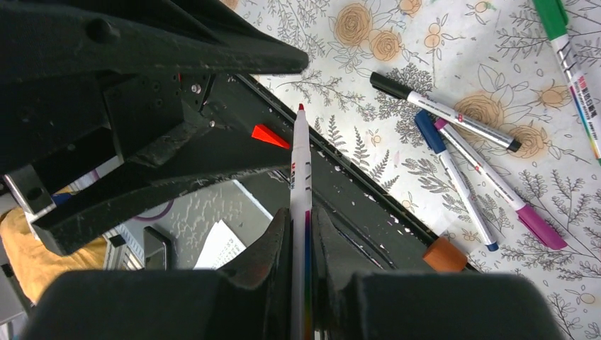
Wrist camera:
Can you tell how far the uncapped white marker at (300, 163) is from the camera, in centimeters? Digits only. 15.5
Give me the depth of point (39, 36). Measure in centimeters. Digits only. 9.2
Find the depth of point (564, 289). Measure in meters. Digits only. 0.256
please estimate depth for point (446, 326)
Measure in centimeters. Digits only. 3.0
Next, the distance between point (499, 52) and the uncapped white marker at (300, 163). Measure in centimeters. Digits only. 20.4
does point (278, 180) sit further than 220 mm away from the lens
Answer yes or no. Yes
